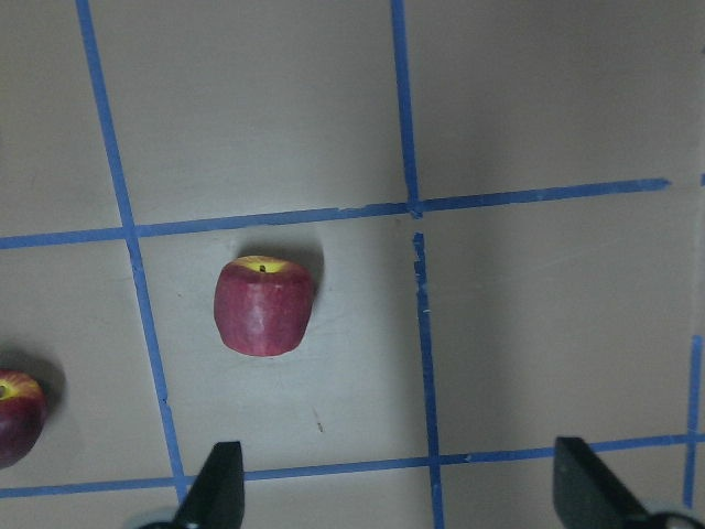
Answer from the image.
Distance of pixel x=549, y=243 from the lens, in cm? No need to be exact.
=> About 44cm
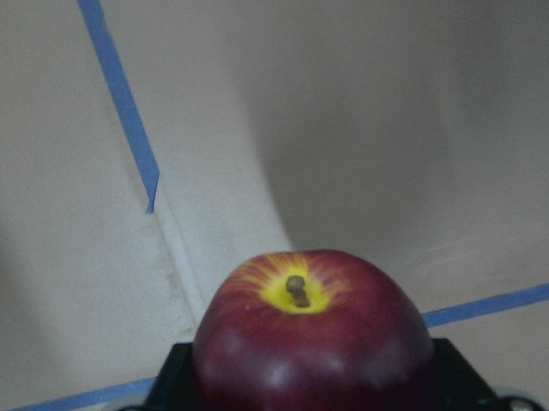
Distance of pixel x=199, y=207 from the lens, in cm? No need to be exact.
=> About 22cm
